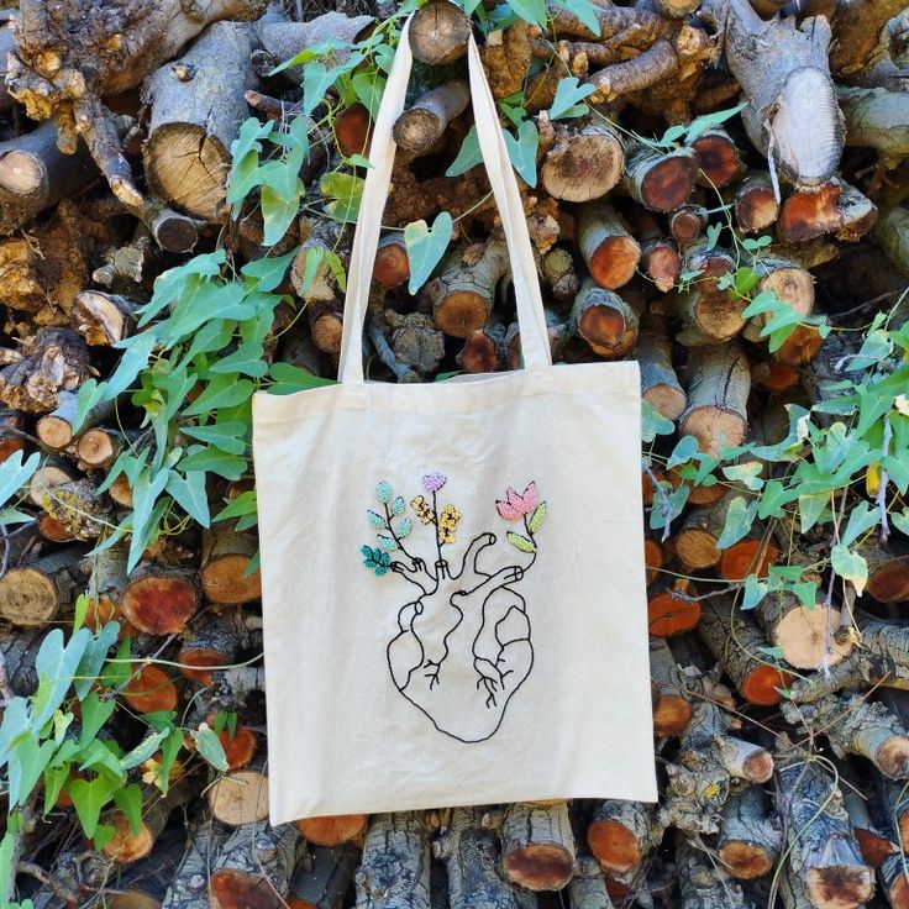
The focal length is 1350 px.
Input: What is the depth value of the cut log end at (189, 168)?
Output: 1.36m
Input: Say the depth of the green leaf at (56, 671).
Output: 1.31m
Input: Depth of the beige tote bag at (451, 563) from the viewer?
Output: 1.28m
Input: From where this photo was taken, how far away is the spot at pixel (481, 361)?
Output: 1.39m
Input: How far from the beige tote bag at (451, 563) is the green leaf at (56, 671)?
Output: 0.40m
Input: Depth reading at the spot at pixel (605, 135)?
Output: 1.34m
